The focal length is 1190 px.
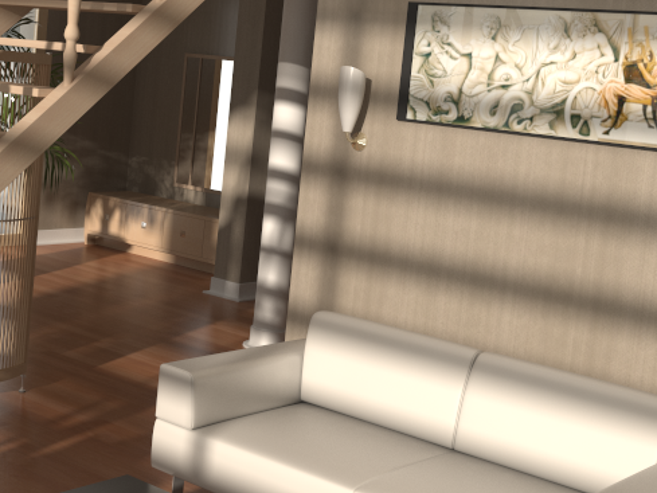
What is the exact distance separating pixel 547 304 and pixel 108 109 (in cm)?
653

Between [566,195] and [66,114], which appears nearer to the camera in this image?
[66,114]

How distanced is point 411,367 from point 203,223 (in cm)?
515

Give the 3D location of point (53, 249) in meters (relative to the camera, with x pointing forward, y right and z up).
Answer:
(9.82, -2.30, -0.03)

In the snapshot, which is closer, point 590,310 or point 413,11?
point 590,310

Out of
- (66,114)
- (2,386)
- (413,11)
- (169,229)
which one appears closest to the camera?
(66,114)

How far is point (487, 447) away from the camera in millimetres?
4231

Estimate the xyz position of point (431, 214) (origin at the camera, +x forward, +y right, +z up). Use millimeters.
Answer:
(4899, 416, 134)

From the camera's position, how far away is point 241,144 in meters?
8.45

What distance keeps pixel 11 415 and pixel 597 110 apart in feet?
9.44

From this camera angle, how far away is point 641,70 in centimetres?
433

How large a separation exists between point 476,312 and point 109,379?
2.21 metres

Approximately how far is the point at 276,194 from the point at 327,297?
1.87 metres

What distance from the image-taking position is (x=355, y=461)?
13.3 feet

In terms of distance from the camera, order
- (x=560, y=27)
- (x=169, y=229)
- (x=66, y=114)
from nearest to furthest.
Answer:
(x=66, y=114), (x=560, y=27), (x=169, y=229)

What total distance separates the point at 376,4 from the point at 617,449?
6.82 feet

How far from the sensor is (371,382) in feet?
14.8

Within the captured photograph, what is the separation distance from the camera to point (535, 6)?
15.0 feet

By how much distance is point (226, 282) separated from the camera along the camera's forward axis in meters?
8.59

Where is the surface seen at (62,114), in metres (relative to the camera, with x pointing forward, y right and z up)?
(4.13, -0.94, 0.46)

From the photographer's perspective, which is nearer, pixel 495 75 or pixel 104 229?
pixel 495 75

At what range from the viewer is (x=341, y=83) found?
494cm

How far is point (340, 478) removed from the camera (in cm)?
391
